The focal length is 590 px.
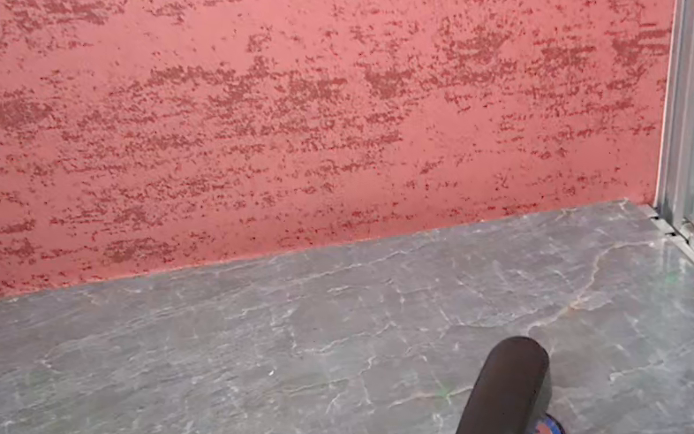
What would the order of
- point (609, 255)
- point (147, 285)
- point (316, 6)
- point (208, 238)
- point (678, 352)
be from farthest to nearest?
point (208, 238) > point (147, 285) > point (316, 6) > point (609, 255) > point (678, 352)

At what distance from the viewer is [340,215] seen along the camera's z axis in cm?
50.9

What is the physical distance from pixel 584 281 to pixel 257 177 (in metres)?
0.265

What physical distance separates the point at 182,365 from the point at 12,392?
10.1 centimetres

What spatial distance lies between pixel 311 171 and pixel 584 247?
8.80 inches

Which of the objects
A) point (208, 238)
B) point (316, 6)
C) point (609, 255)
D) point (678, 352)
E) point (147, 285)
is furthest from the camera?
point (208, 238)

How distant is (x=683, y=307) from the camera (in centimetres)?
34.7

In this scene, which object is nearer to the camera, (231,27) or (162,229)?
(231,27)

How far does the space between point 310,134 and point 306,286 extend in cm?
11.2

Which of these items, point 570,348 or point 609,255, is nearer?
point 570,348

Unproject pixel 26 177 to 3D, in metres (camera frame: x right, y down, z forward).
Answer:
(-0.233, -0.025, 0.497)

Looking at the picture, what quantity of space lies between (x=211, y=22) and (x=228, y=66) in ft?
0.096

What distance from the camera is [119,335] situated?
17.07 inches

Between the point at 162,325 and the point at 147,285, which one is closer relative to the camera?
the point at 162,325

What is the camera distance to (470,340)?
360mm

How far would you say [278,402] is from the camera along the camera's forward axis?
344mm

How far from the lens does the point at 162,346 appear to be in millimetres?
414

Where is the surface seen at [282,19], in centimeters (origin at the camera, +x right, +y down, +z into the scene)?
(-4.1, -13.0, 44.7)

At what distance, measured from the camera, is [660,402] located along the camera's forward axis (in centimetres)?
28.6

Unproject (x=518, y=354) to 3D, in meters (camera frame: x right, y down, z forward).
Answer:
(0.077, 0.057, 0.251)

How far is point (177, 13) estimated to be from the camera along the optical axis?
447 mm

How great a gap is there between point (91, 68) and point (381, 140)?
0.210 m

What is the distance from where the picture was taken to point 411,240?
482mm
